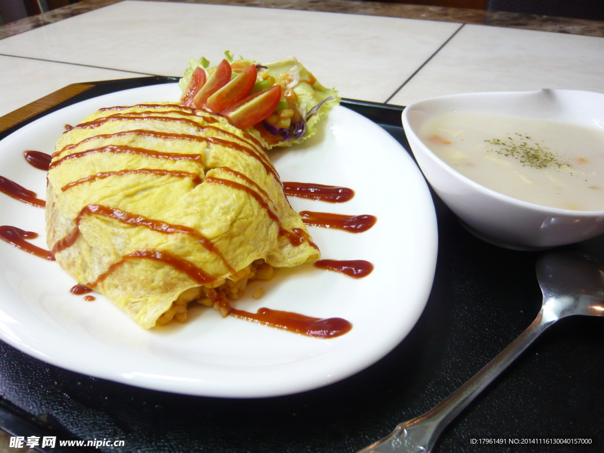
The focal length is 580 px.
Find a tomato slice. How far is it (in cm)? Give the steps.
Pixel: (253, 107)
Opposite edges: (229, 121), (281, 92)
Size in the image = sqrt((281 - 229)^2 + (121 - 92)^2) = 60 px
Physical size: about 4.1 cm
Depth = focal length * physical size / size in the image = 580 * 4.1 / 60 = 39.6 cm
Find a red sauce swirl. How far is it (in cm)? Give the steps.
Pixel: (296, 322)
Opposite edges: (229, 312), (350, 330)
Size in the image = sqrt((350 - 229)^2 + (330 - 312)^2) = 122 px
Physical size: about 5.9 cm
Depth = focal length * physical size / size in the image = 580 * 5.9 / 122 = 28.0 cm
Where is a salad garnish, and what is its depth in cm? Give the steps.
Pixel: (259, 97)
Opposite edges: (181, 78), (327, 111)
Size in the image = sqrt((327 - 181)^2 + (111 - 78)^2) = 150 px
Physical size: about 10.7 cm
Depth = focal length * physical size / size in the image = 580 * 10.7 / 150 = 41.4 cm
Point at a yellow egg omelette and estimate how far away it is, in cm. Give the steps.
Pixel: (167, 209)
Opposite edges: (48, 184), (317, 248)
Size in the image = sqrt((317 - 48)^2 + (248 - 184)^2) = 277 px
Physical size: about 14.0 cm
Depth = focal length * physical size / size in the image = 580 * 14.0 / 277 = 29.3 cm
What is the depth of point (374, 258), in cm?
30.7
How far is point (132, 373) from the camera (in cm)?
24.2
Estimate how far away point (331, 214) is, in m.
0.34
